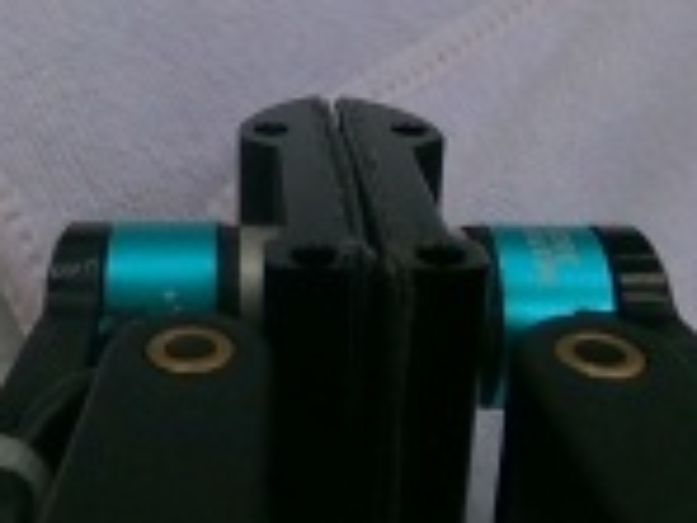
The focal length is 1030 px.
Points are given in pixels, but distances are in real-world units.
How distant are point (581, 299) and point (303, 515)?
2.8cm

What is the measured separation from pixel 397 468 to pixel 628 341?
20mm

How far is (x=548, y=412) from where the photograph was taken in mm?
71

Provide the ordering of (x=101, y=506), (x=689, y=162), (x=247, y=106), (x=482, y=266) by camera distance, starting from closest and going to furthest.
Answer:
(x=101, y=506)
(x=482, y=266)
(x=247, y=106)
(x=689, y=162)

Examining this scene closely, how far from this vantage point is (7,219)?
10.4 cm

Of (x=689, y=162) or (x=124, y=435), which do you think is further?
(x=689, y=162)

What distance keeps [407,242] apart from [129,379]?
0.97 inches

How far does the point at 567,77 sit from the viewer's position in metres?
0.16

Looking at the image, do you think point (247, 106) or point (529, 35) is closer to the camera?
point (247, 106)

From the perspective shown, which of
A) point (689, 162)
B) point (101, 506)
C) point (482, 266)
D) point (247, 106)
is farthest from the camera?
point (689, 162)

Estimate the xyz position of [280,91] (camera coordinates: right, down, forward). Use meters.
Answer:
(-0.009, -0.023, 0.134)

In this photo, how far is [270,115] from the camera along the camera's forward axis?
4.07 inches

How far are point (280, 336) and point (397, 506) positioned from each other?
0.053 feet

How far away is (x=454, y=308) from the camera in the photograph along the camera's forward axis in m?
0.08

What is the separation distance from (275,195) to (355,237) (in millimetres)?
12

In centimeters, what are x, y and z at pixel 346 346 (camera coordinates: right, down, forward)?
(0.0, 0.6, 8.1)

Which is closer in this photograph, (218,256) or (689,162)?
(218,256)

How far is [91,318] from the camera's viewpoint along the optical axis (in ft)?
0.27

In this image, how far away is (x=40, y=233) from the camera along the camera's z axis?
100mm

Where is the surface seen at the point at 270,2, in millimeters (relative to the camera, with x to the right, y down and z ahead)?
(-11, -37, 144)

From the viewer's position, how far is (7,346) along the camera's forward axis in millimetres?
114

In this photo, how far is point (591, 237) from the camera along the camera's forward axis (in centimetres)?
8.9
